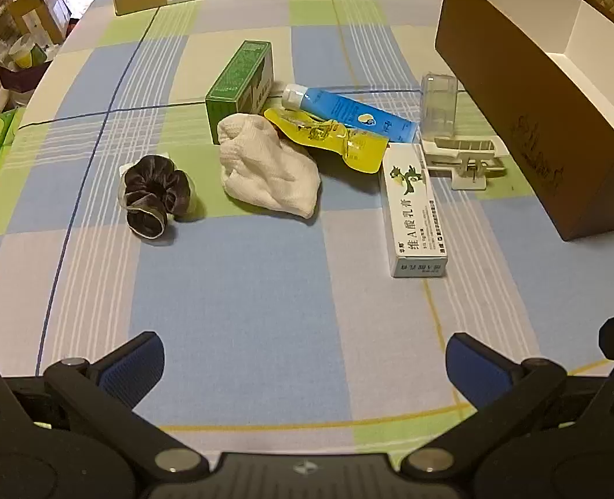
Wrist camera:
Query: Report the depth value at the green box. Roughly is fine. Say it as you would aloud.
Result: Thirty-six centimetres
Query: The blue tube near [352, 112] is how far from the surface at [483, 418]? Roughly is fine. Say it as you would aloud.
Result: Thirty-eight centimetres
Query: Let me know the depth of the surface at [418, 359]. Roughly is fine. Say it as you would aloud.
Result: Twenty-seven centimetres
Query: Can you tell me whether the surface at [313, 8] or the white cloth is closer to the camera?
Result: The white cloth
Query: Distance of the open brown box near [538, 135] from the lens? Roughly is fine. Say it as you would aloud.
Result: Thirty-four centimetres
